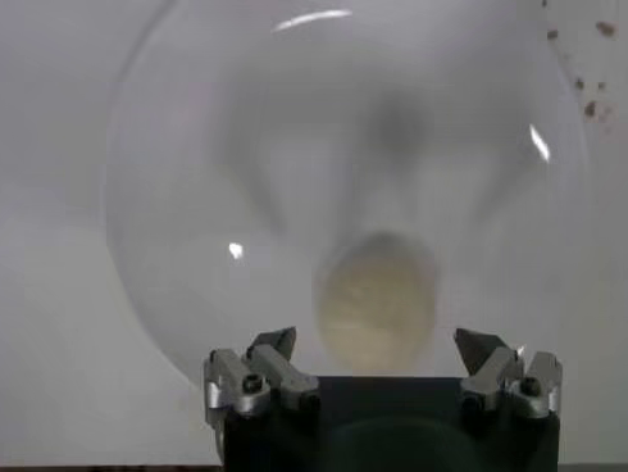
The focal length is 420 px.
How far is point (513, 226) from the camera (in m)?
0.314
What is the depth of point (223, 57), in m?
0.260
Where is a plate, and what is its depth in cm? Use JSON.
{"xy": [200, 181], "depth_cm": 27.4}
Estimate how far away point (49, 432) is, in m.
0.290
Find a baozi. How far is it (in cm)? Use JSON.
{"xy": [377, 300], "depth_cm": 30.5}
